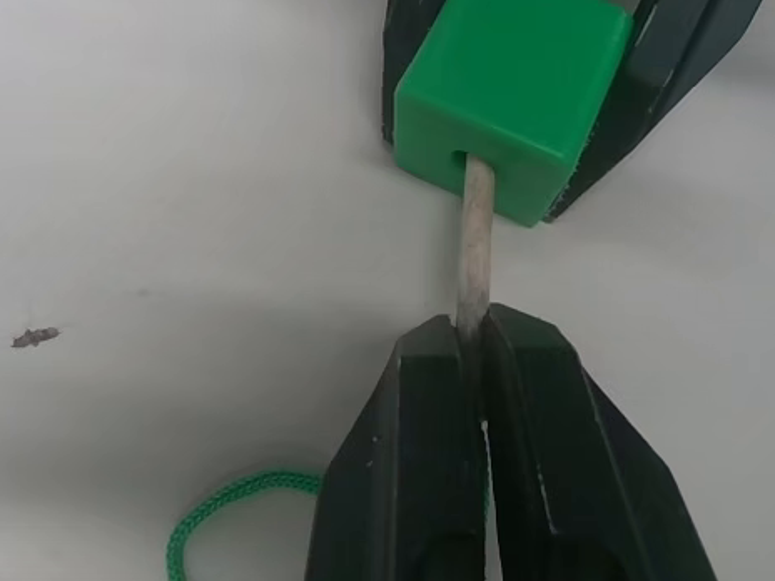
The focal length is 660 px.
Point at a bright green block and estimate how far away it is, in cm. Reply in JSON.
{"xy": [505, 82], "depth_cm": 9.9}
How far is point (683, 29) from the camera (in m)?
0.10
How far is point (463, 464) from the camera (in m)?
0.06
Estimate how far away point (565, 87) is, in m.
0.10
